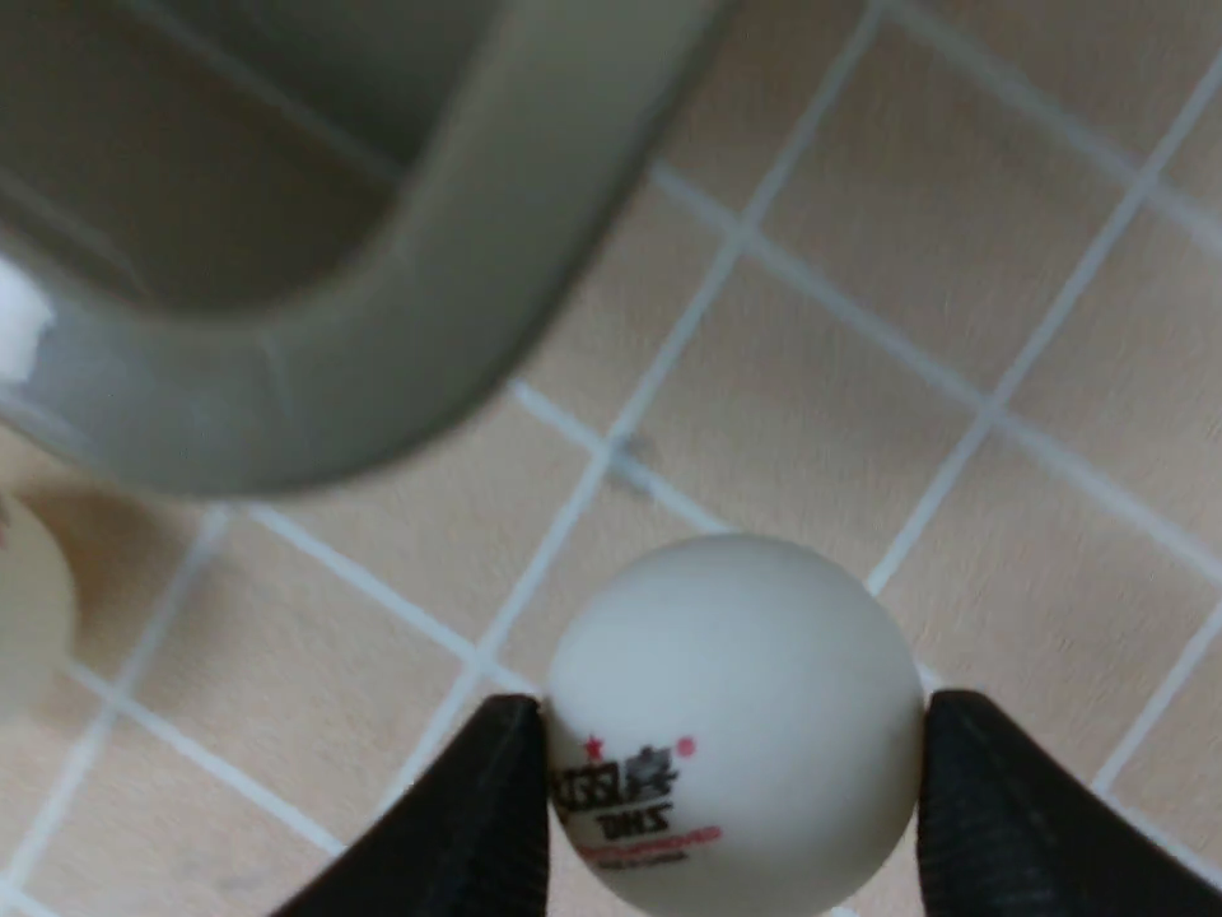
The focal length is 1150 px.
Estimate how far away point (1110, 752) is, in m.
0.189
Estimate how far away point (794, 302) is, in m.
0.185
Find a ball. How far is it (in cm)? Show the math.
Position in the image: (733, 704)
Edge pixels: (549, 725), (920, 725)
Size in pixels = 920 - 549 = 371 px
Real size: about 3.5 cm
Distance = focal length * real size / size in pixels = 1150 * 3.5 / 371 = 10.8 cm
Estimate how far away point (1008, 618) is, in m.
0.188
